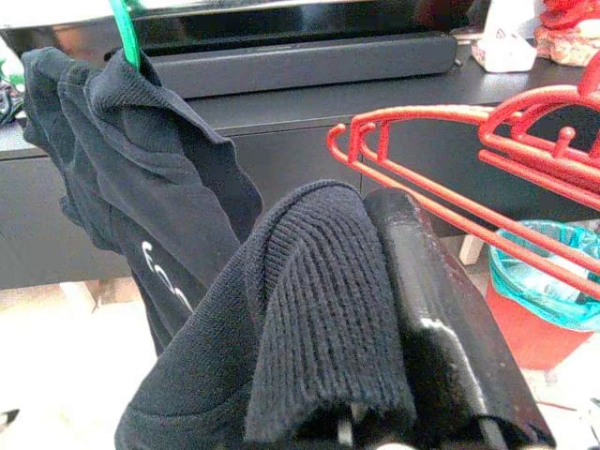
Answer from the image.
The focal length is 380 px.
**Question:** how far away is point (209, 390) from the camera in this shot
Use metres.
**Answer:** 0.105 metres.

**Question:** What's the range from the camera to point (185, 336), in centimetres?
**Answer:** 10.7 centimetres.

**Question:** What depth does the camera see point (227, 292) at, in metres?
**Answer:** 0.091 metres.

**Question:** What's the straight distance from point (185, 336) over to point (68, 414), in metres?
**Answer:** 0.966 metres.

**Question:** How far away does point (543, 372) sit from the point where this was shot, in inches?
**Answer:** 33.6 inches.

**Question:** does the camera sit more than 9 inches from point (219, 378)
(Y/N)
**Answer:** N.

